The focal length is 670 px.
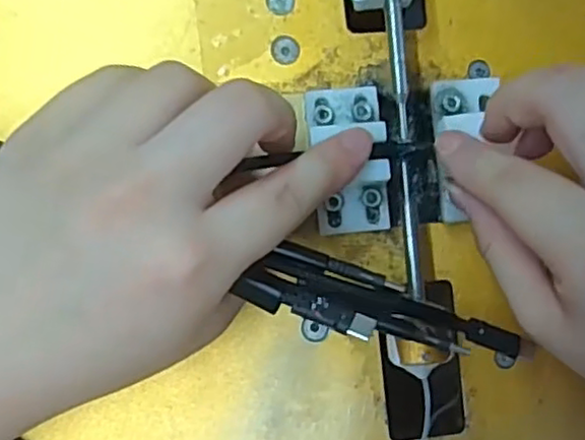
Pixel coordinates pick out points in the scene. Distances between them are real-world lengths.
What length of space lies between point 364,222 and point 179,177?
80 mm

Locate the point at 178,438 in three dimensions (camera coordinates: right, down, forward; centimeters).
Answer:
(-4.2, 8.2, 25.1)

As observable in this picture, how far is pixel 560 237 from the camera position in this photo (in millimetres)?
174

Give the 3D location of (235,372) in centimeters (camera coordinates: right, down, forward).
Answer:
(-2.1, 5.8, 25.2)

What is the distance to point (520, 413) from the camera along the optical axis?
249mm

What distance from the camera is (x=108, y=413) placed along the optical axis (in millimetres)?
252

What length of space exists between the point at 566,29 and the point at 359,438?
0.18 meters

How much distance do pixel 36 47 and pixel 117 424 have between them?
138 millimetres

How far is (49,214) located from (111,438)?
10.1 cm

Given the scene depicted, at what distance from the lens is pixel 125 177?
18.7 cm

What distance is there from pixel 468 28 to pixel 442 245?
83 mm

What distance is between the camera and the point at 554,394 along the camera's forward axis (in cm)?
24.8

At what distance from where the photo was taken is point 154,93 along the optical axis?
199 mm

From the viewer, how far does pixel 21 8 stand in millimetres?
267

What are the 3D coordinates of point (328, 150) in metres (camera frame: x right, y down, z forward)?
(0.012, -0.021, 0.217)

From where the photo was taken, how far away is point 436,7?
0.26m

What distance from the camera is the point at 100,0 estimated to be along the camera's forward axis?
264 millimetres
